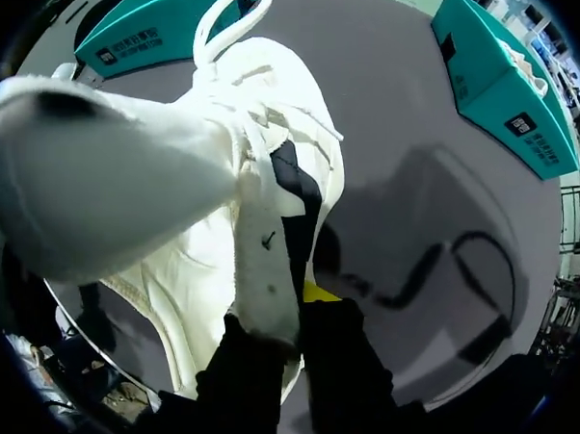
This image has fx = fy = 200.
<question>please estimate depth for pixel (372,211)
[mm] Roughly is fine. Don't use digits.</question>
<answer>two hundred six millimetres</answer>
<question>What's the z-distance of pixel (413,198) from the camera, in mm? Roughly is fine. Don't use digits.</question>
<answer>two hundred three millimetres</answer>
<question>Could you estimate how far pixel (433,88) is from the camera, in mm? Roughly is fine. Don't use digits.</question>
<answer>two hundred seven millimetres</answer>
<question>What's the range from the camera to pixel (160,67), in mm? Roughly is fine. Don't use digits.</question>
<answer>two hundred forty millimetres</answer>
